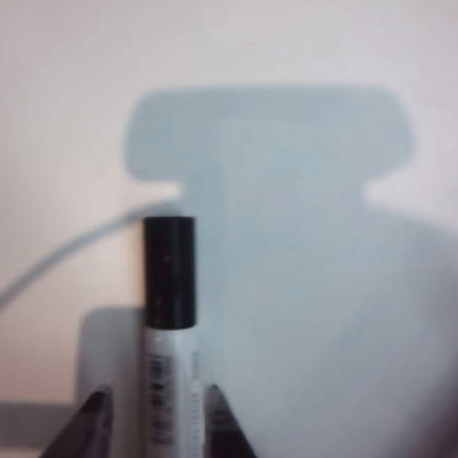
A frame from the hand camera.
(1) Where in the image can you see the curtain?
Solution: Not found
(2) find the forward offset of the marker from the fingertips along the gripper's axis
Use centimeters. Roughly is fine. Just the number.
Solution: 3
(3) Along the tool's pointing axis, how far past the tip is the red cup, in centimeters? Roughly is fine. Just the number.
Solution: Not in the image
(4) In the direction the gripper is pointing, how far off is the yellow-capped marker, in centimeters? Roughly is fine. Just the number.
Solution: Not in view
